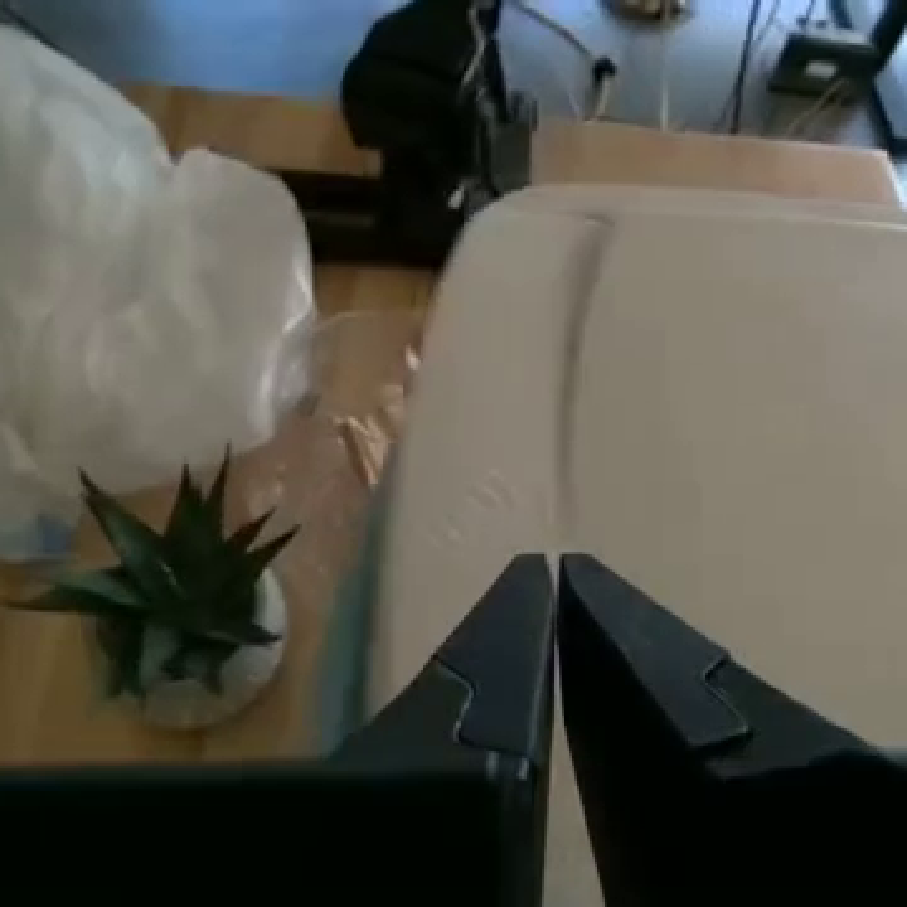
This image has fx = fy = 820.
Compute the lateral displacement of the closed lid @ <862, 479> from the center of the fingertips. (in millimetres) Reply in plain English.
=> I need to move sideways to line up with the closed lid @ <862, 479>, and the move is 68 mm to the right.
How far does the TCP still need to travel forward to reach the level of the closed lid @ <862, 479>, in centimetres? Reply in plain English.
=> The closed lid @ <862, 479> lies ahead of the gripper tips, along the gripper axis, by 6.1 cm.
